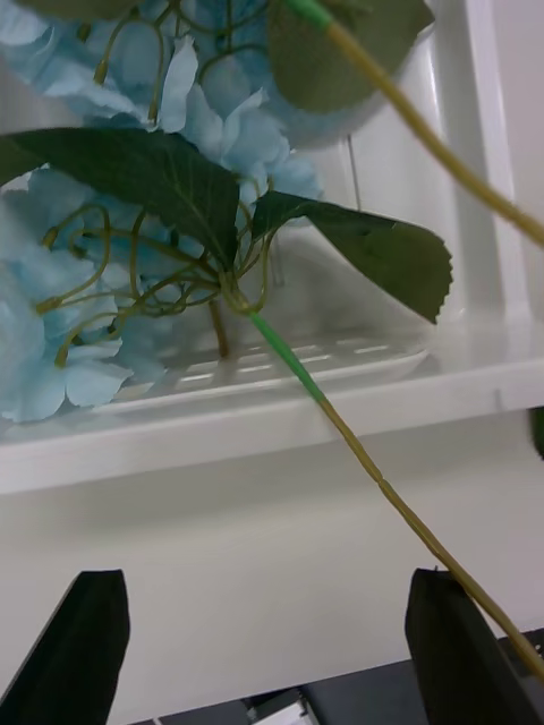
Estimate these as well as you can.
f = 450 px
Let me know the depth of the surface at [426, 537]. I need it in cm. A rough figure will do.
About 26 centimetres.
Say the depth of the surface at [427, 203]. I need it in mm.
Estimated at 239 millimetres.
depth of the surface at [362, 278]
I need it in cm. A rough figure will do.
That's 24 centimetres.
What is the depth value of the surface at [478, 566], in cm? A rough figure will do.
The camera is 27 centimetres from the surface at [478, 566].
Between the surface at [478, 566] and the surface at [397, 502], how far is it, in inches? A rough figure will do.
About 3 inches, straight-line.
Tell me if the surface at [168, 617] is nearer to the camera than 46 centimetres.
yep
